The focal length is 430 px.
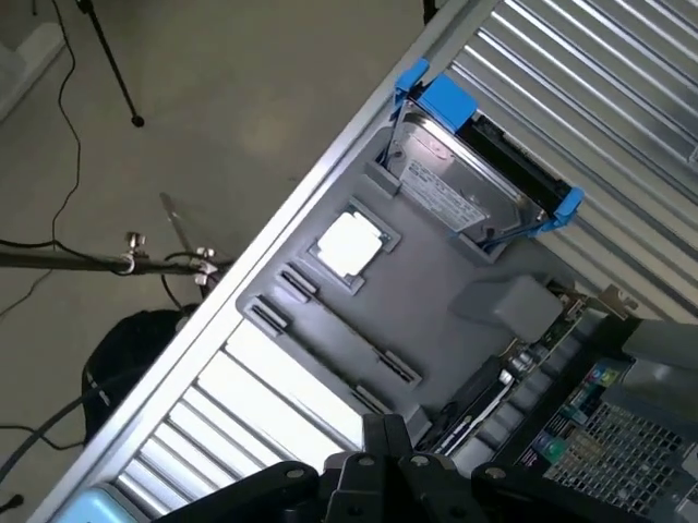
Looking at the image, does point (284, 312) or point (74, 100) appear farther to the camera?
point (74, 100)

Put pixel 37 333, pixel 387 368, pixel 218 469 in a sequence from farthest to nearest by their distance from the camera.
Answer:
1. pixel 37 333
2. pixel 218 469
3. pixel 387 368

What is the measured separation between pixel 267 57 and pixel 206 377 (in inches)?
45.10

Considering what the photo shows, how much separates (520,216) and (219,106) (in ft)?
3.959

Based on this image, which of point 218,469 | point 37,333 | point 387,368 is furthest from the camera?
point 37,333

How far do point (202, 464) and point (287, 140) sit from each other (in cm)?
103.0

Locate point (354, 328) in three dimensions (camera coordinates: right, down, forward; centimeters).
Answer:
(0.6, 5.2, 36.1)

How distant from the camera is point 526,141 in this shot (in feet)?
1.240

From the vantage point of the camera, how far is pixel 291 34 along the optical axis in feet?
4.141

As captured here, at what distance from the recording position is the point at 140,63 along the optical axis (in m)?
1.263

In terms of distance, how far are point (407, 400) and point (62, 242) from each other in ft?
4.106

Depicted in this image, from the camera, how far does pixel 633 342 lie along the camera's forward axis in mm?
304

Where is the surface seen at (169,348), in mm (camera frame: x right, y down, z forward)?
(-155, 71, 371)

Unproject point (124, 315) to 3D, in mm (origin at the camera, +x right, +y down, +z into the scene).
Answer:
(-642, 140, 1226)

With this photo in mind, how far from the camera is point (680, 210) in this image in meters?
0.373

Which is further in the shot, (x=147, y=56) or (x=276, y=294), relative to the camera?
(x=147, y=56)

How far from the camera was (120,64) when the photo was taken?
126.4 centimetres

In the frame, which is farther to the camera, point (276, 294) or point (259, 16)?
point (259, 16)

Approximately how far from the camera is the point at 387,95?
1.248 ft

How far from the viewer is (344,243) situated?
0.351 meters

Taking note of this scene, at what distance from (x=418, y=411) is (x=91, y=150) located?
1293mm

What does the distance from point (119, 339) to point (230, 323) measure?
0.891 meters

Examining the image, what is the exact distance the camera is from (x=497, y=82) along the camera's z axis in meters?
0.381
